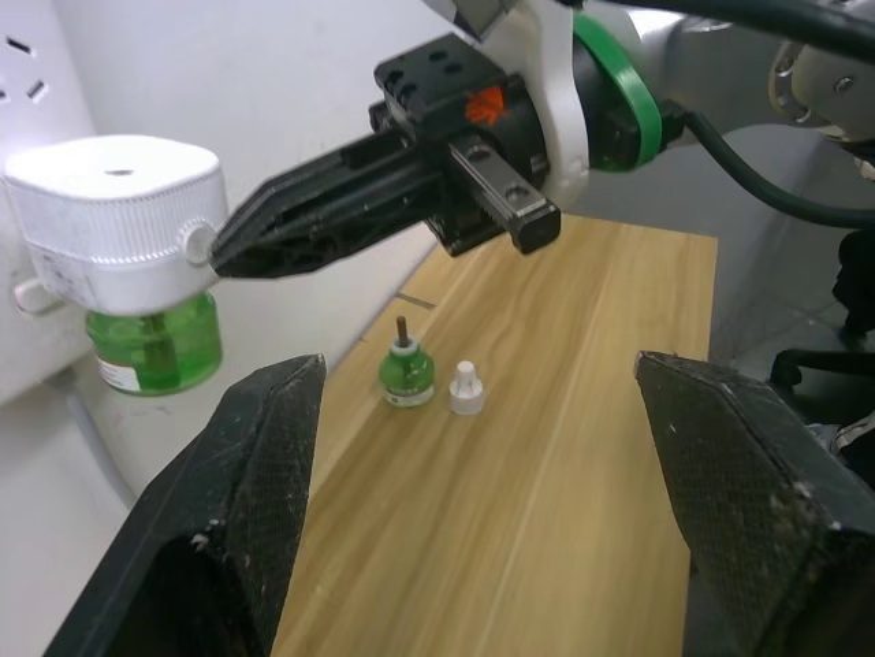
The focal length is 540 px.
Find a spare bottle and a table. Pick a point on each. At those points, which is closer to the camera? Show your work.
Spare bottle: at (406, 372), depth ≈ 43.1 cm
Table: at (576, 452), depth ≈ 38.7 cm
Compare the depths: 38.7 < 43.1
Answer: table
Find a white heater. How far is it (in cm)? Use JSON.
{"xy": [116, 219], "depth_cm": 15.2}
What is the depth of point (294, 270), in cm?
16.8
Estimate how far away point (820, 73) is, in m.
0.185
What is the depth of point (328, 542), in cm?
34.9
